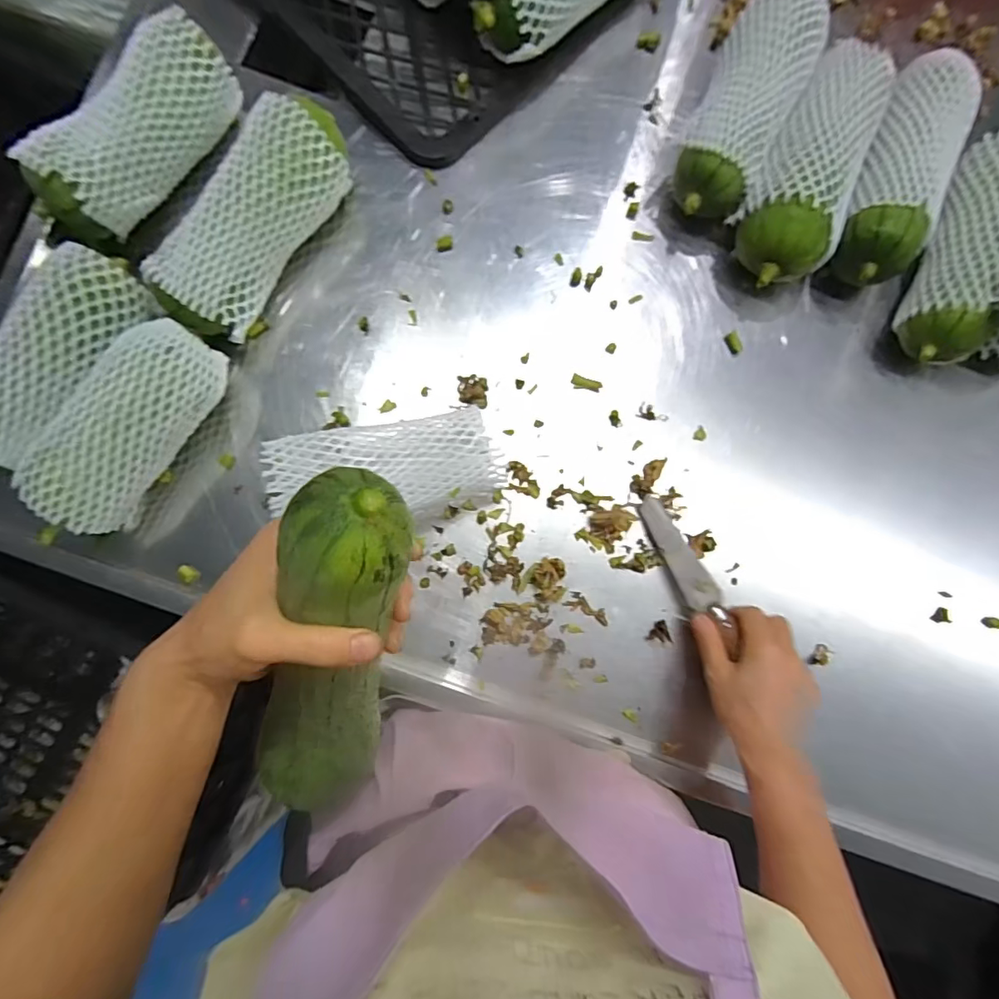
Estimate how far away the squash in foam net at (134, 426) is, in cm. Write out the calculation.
Edges: (188, 330), (49, 525)
Real size ≈ 19.9 cm
Size in pixels = √((188 − 49)² + (525 − 330)²) = 239 px
Focal length ≈ 540 px
Depth = focal length × real size ÷ size in pixels = 540 × 19.9 ÷ 239 = 45.0 cm
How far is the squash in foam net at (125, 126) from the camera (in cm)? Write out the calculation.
Edges: (46, 215), (217, 48)
Real size ≈ 20.1 cm
Size in pixels = √((217 − 46)² + (215 − 48)²) = 239 px
Depth = focal length × real size ÷ size in pixels = 540 × 20.1 ÷ 239 = 45.4 cm
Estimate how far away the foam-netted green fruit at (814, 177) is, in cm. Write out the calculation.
Edges: (863, 41), (761, 287)
Real size ≈ 23.8 cm
Size in pixels = √((863 − 761)² + (287 − 41)²) = 266 px
Depth = focal length × real size ÷ size in pixels = 540 × 23.8 ÷ 266 = 48.3 cm
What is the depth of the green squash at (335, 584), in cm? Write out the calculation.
Edges: (355, 468), (316, 812)
Real size ≈ 17.9 cm
Size in pixels = √((355 − 316)² + (812 − 468)²) = 346 px
Depth = focal length × real size ÷ size in pixels = 540 × 17.9 ÷ 346 = 27.9 cm
